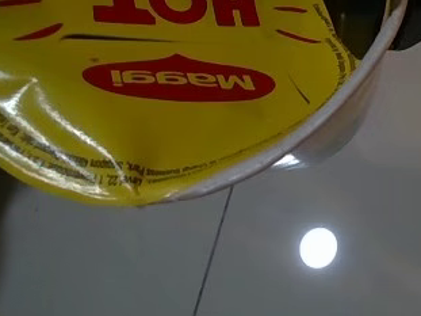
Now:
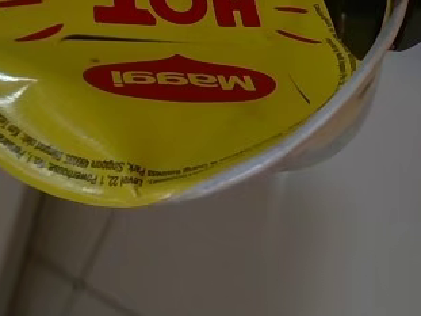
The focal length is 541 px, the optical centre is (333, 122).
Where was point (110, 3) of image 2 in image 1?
moved
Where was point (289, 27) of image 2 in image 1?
moved
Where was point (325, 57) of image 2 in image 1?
moved
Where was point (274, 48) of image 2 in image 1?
moved
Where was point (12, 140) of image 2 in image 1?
on the gripper
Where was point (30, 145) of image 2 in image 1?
on the gripper
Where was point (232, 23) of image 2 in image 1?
moved
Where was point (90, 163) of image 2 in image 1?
on the gripper
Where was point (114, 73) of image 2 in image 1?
on the gripper
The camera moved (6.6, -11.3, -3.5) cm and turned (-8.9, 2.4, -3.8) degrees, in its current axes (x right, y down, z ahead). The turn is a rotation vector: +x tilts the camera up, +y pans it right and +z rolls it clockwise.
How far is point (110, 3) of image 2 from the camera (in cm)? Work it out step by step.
In image 1: it moved, so can't triangulate
Estimated depth ≈ 11.1 cm
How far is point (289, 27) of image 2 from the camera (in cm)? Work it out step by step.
In image 1: it moved, so can't triangulate
Estimated depth ≈ 12.4 cm
